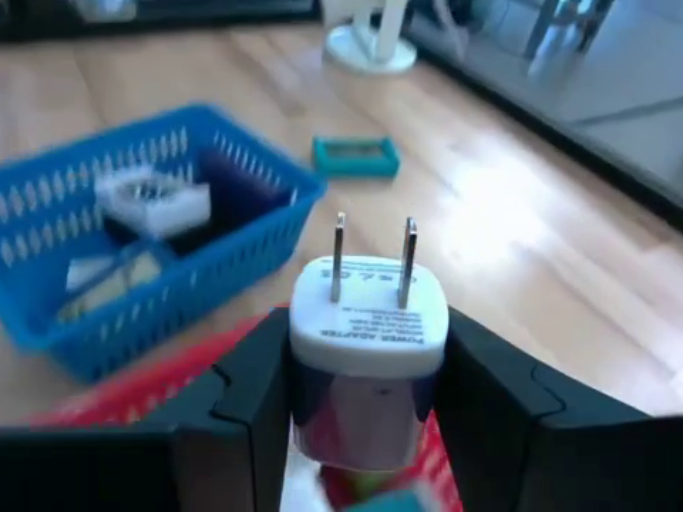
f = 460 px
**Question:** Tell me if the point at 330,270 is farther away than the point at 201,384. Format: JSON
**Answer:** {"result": true}

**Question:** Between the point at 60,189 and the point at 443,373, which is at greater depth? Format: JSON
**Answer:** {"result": "point at 60,189"}

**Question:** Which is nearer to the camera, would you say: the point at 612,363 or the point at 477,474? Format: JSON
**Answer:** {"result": "point at 477,474"}

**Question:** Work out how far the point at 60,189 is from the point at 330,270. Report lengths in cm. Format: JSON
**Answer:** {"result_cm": 21.2}

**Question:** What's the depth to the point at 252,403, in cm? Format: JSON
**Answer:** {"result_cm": 6.3}

